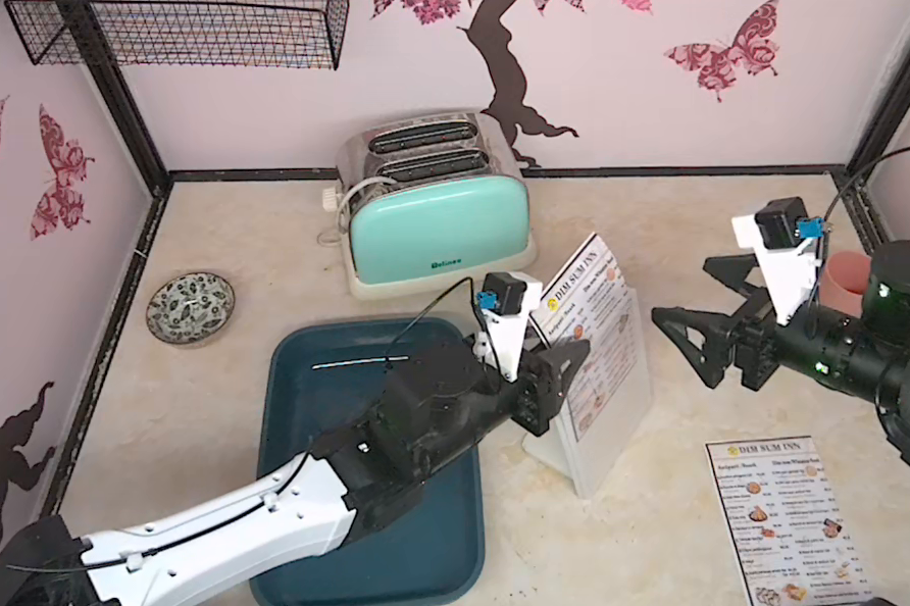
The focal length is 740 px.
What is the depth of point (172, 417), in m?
0.958
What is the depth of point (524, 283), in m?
0.642
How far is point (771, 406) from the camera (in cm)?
95.9
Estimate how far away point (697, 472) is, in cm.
91.0
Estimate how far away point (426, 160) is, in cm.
100.3
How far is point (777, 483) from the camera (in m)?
0.899
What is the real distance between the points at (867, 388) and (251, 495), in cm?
44.8
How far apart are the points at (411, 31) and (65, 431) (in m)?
0.731
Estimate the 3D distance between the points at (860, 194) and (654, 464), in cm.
66.1
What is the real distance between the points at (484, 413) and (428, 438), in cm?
6.5
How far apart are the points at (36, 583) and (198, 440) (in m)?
0.488
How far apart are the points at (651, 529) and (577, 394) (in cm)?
21.4
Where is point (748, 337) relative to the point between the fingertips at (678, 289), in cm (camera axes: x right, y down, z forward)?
2.7, 3.0, -9.7
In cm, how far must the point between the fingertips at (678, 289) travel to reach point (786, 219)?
14.4
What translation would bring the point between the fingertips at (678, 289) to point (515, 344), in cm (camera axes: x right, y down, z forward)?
-14.6, 4.8, -1.2
